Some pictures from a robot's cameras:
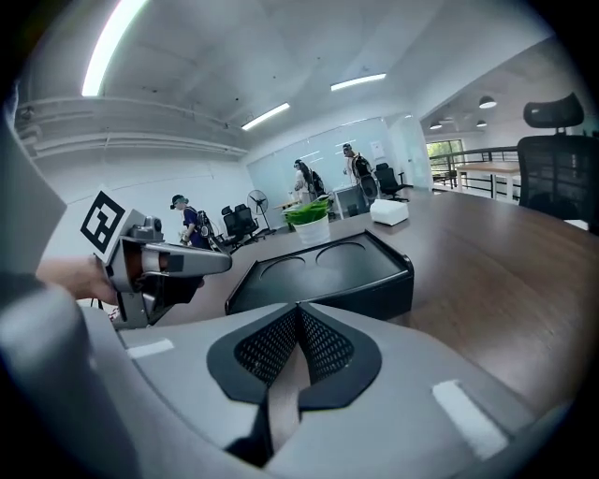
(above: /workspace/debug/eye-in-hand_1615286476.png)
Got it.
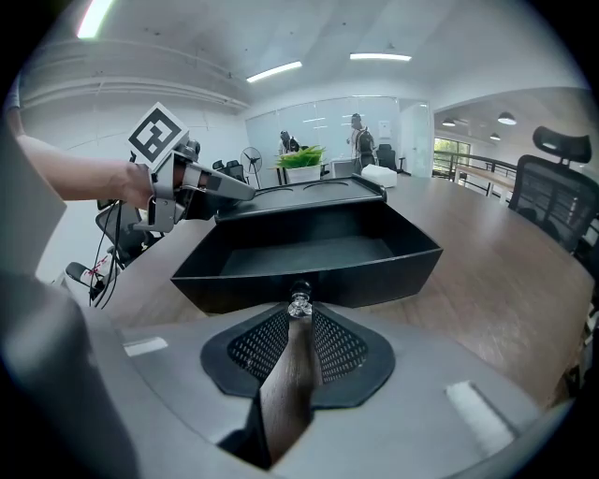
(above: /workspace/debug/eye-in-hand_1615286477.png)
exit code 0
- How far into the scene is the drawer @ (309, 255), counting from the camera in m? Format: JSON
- {"result_m": 0.19}
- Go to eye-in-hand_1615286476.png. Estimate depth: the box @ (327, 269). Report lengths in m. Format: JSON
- {"result_m": 0.20}
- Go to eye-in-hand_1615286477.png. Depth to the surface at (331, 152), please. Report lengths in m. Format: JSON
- {"result_m": 3.40}
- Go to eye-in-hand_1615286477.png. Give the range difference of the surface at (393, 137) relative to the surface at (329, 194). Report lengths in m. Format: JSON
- {"result_m": 2.62}
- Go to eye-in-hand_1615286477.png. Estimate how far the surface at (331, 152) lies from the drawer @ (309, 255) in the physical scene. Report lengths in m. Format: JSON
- {"result_m": 3.99}
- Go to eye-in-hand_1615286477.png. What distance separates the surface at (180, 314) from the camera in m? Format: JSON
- {"result_m": 0.13}
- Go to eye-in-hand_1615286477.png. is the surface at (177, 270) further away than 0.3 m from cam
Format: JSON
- {"result": false}
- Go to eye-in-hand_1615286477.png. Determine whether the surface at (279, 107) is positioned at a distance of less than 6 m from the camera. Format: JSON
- {"result": true}
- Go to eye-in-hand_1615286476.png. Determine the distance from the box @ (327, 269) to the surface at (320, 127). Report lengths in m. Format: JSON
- {"result_m": 4.29}
